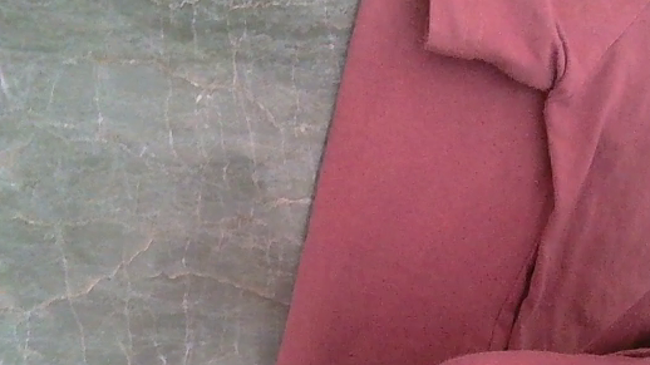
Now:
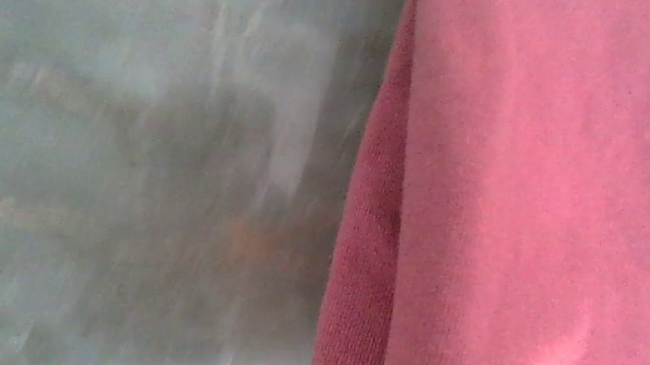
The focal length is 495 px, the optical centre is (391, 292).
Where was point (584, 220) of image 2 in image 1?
out of view
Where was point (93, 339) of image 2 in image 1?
out of view
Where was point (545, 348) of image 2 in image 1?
out of view
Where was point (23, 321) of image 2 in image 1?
out of view
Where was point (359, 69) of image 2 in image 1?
out of view
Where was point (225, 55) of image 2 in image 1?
out of view
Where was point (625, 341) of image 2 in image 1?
out of view
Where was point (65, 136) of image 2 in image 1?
out of view
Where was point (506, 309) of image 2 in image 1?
out of view
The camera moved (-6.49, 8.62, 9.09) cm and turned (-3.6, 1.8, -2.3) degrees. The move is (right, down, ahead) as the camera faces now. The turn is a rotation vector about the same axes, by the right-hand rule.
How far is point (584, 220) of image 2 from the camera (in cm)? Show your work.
In image 1: out of view, so can't triangulate
Estimated depth ≈ 13.0 cm
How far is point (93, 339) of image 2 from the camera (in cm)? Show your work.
In image 1: out of view, so can't triangulate
Estimated depth ≈ 11.3 cm
